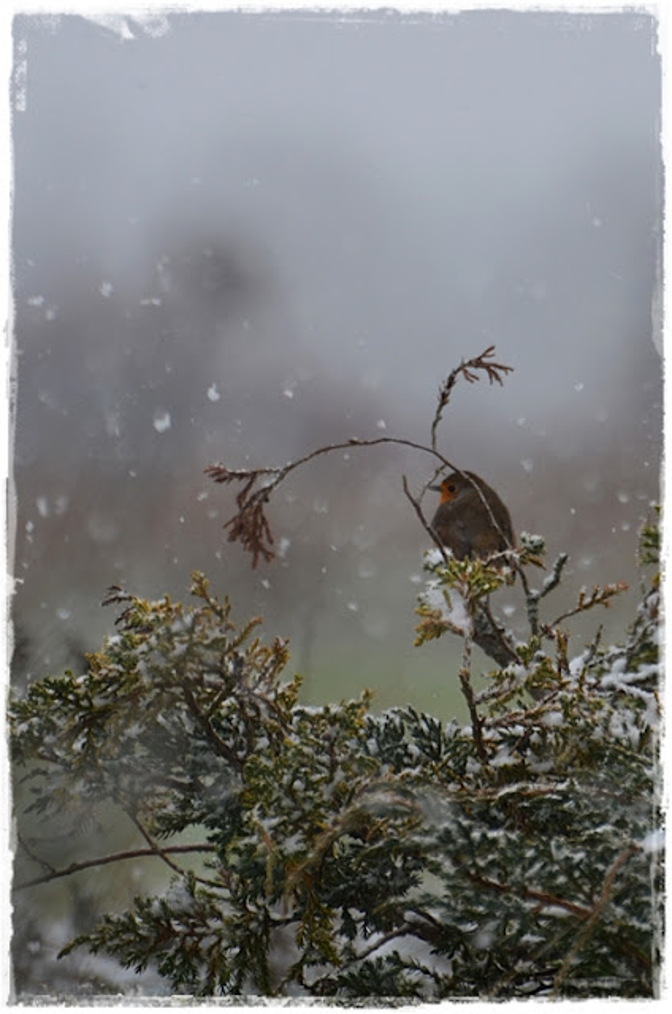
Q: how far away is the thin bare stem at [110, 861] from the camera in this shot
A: about 137.1 centimetres
